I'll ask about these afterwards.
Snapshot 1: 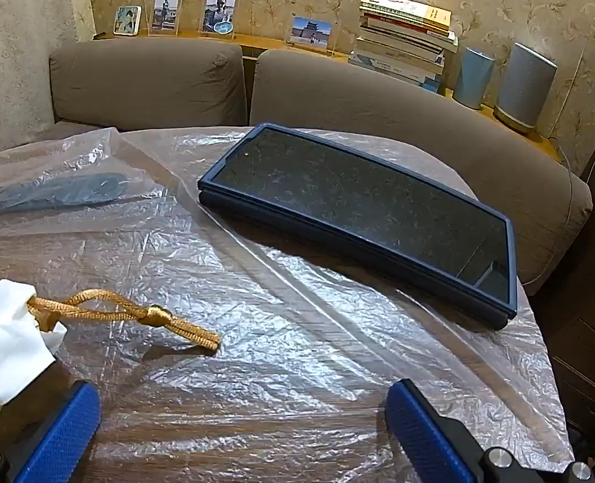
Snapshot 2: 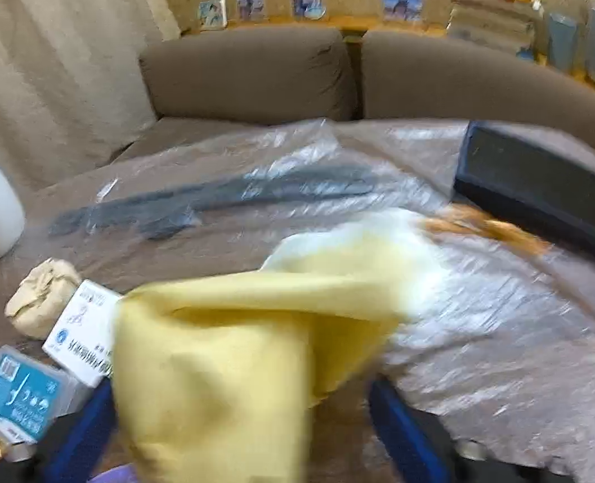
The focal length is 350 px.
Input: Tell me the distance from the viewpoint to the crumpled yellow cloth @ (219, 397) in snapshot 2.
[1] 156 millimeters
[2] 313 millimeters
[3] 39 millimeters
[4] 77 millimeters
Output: 4
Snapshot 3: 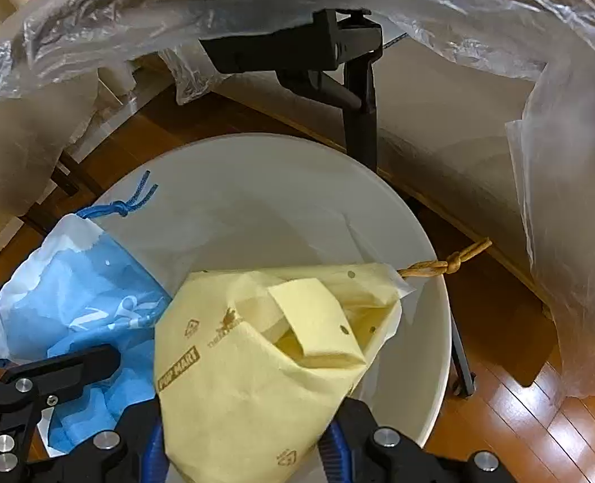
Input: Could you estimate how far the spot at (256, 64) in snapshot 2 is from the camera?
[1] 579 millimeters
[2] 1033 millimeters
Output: 2
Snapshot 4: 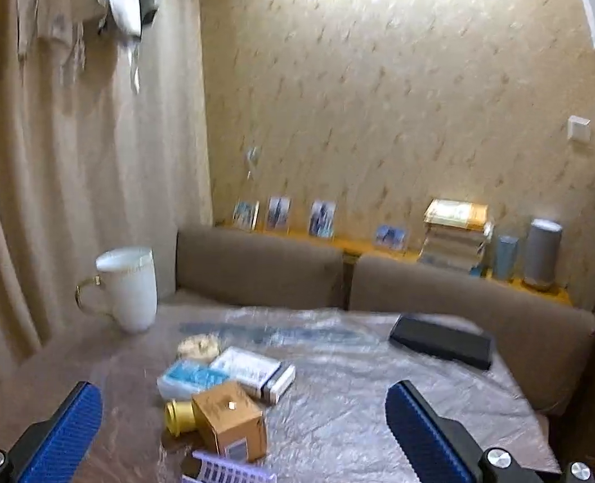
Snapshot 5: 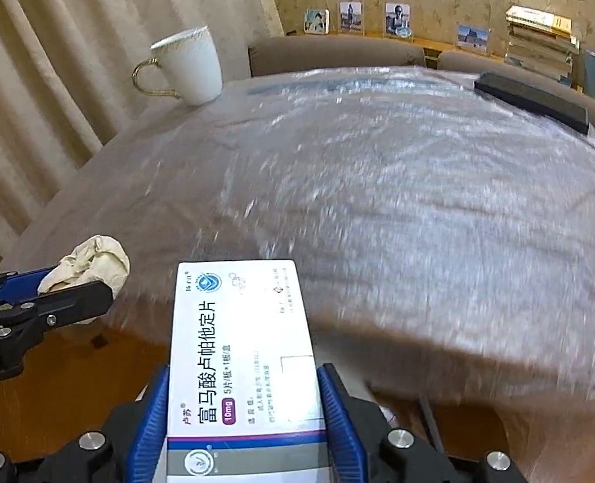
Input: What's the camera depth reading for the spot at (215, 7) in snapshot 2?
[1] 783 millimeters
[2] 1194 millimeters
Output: 2
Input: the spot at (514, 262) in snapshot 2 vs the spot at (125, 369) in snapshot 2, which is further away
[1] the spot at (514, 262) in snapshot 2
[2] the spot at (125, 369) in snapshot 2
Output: 1
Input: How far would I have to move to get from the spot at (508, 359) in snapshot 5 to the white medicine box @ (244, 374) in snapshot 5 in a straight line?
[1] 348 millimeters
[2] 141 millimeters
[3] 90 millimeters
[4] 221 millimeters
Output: 2
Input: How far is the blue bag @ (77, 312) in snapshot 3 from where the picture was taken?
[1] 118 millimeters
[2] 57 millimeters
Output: 1
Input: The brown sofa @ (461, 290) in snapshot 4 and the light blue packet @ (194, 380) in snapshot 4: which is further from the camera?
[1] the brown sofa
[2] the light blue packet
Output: 1
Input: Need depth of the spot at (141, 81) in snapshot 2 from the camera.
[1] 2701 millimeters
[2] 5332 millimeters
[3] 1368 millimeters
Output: 3
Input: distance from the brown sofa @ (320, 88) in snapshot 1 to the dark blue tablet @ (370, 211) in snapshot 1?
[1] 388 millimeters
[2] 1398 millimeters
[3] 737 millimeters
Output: 3
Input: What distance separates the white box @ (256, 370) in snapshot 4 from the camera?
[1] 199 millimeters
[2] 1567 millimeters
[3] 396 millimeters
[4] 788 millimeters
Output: 3
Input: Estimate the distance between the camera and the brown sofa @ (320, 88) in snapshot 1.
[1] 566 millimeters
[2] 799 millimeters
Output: 2
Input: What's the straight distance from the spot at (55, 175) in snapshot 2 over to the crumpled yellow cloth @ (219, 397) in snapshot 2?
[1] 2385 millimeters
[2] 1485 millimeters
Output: 2
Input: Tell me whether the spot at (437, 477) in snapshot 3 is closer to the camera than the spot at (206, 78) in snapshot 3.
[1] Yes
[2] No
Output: 1
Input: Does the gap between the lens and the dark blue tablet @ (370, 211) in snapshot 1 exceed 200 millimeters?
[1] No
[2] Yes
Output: 1
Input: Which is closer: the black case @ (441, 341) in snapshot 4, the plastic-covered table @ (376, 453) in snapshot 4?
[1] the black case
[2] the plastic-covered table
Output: 2
